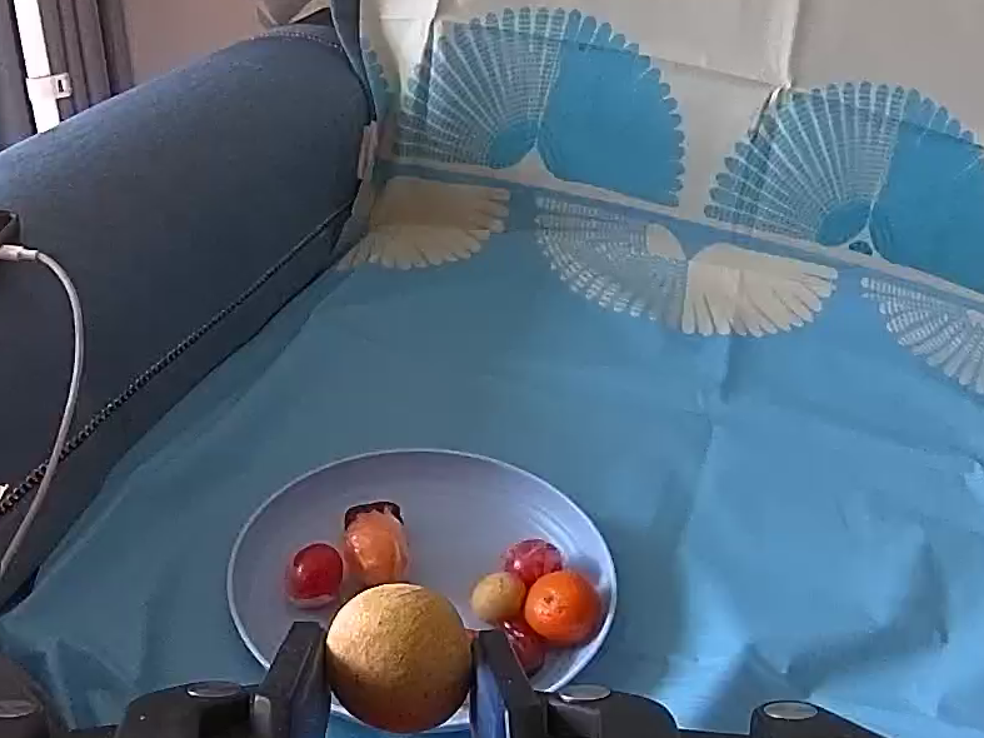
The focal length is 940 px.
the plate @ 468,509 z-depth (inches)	21.1
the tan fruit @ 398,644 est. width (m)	0.020
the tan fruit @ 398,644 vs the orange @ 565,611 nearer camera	tan fruit
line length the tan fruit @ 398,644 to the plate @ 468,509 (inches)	16.1
